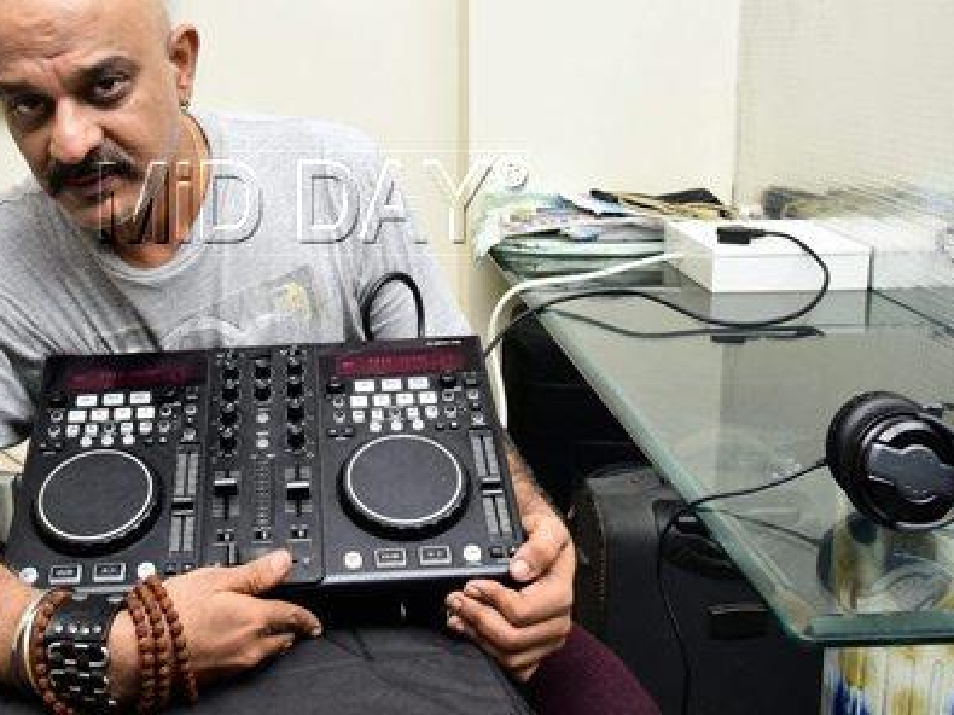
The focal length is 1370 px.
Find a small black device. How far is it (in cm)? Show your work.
Position in the image: (269, 469)
Edges: (22, 474), (505, 460)
Span in the image = sqrt((505 - 22)^2 + (474 - 460)^2) = 483 px
Real span ≈ 36.8 cm
Depth = focal length * real span / span in the image = 1370 * 36.8 / 483 = 104.4 cm
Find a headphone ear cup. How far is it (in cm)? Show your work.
Position in the image: (853, 438)
Edges: (846, 496), (875, 392)
Span in the image = sqrt((875 - 846)^2 + (496 - 392)^2) = 108 px
Real span ≈ 8.1 cm
Depth = focal length * real span / span in the image = 1370 * 8.1 / 108 = 102.8 cm
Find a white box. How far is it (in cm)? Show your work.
Position in the image: (766, 257)
Edges: (667, 250), (868, 266)
Span in the image = sqrt((868 - 667)^2 + (266 - 250)^2) = 202 px
Real span ≈ 24.9 cm
Depth = focal length * real span / span in the image = 1370 * 24.9 / 202 = 168.9 cm
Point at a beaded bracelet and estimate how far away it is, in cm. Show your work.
Position in the image: (175, 641)
Edges: (155, 578), (194, 704)
Span in the image = sqrt((194 - 155)^2 + (704 - 578)^2) = 132 px
Real span ≈ 8.9 cm
Depth = focal length * real span / span in the image = 1370 * 8.9 / 132 = 92.4 cm
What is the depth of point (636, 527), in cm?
147.8
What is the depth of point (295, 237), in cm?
137.1
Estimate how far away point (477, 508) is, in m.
1.014
